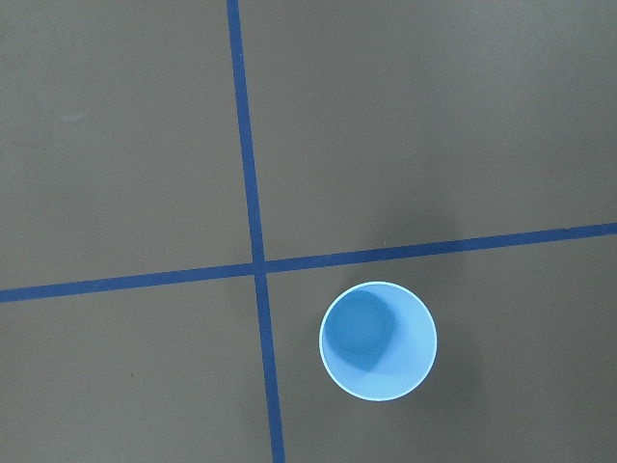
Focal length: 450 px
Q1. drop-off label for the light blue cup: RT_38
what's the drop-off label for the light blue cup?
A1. RT_38

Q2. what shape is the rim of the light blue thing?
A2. round, like a circle

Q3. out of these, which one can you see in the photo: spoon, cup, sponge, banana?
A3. cup

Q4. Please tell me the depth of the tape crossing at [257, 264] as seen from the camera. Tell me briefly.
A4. 37.7 centimeters.

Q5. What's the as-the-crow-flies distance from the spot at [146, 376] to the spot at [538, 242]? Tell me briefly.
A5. Somewhere around 35.3 centimeters.

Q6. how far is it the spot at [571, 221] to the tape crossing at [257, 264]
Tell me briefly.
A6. Somewhere around 27.7 centimeters.

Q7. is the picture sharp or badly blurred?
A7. fairly sharp

